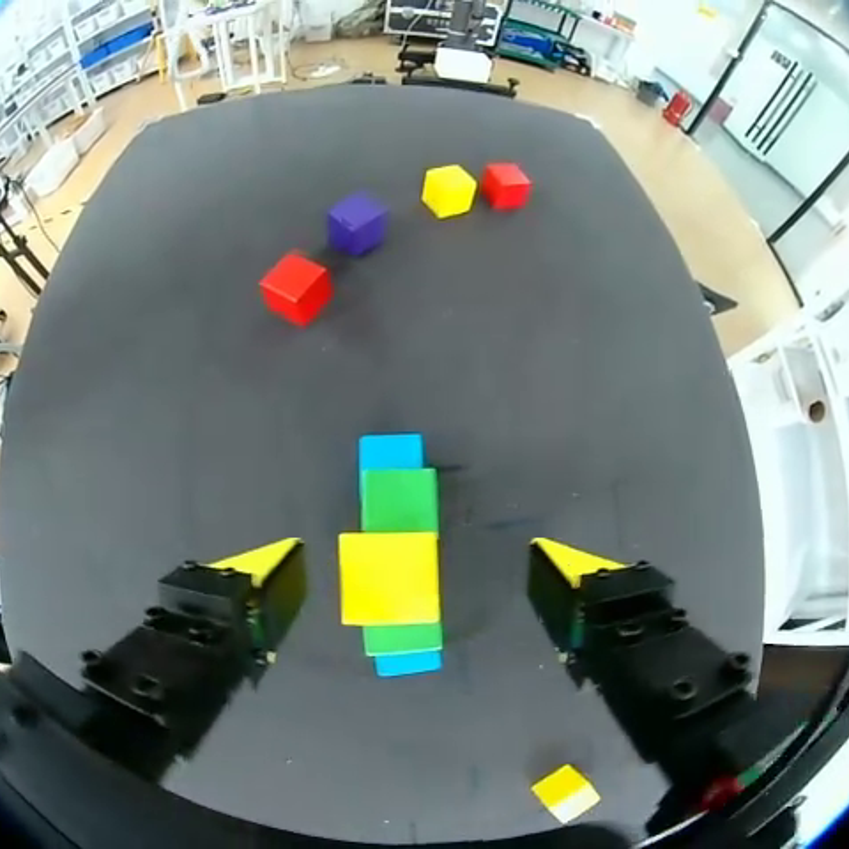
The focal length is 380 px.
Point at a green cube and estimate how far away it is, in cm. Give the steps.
Position in the image: (397, 496)
Edge pixels: (361, 500), (437, 500)
Span in pixels = 437 - 361 = 76 px
Physical span ~ 3.0 cm
Depth = focal length * physical span / span in pixels = 380 * 3.0 / 76 = 15.0 cm
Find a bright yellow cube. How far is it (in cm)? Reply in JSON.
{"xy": [390, 570], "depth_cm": 10.8}
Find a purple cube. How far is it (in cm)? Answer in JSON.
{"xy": [358, 220], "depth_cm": 22.6}
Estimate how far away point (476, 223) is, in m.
0.279
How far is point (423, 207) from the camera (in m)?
0.277
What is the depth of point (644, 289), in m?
0.288
